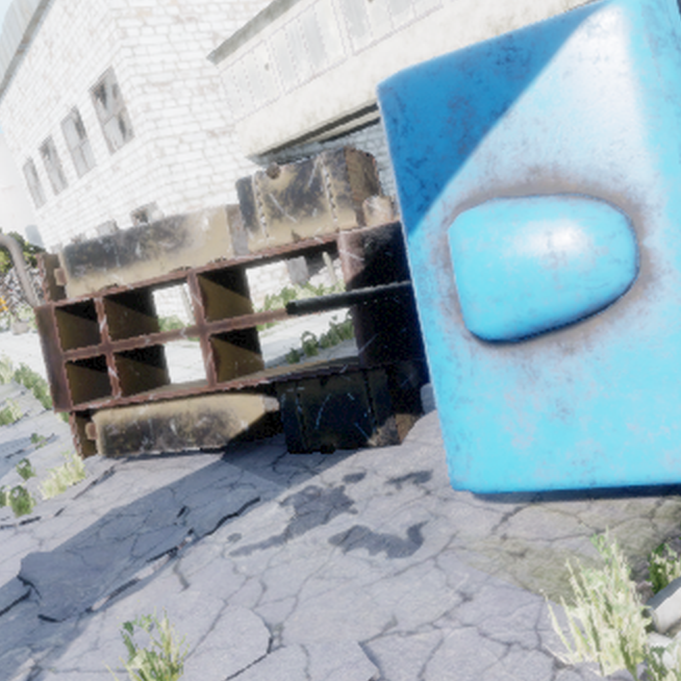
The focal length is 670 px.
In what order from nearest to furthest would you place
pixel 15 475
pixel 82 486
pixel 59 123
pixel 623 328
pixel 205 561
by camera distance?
pixel 623 328
pixel 205 561
pixel 82 486
pixel 15 475
pixel 59 123

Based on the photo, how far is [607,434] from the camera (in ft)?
12.4

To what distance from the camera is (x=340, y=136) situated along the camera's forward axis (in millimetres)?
20571

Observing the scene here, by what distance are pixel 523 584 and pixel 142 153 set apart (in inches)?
716

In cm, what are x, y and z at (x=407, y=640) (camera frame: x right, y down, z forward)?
(41, 177, 405)

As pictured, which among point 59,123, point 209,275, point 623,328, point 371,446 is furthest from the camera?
point 59,123

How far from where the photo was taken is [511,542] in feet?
15.4

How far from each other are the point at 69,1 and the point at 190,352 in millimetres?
12170

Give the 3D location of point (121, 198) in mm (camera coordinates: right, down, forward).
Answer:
(-7165, -4758, 22414)

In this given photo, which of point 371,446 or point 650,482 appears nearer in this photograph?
point 650,482

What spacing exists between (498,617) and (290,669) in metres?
1.26

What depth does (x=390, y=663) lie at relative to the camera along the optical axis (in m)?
3.90

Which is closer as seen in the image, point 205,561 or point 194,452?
point 205,561

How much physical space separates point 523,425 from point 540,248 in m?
1.11

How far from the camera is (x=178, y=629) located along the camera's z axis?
4826mm

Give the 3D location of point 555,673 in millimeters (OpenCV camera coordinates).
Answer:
(1115, 1704, 3450)

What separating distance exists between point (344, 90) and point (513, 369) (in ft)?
42.1

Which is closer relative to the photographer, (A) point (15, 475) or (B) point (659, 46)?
(B) point (659, 46)

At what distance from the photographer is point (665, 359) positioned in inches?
141

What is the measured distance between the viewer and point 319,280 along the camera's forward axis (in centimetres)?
2100

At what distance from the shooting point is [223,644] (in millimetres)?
4501

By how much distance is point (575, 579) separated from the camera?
12.3 feet

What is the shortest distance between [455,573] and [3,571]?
15.3 feet
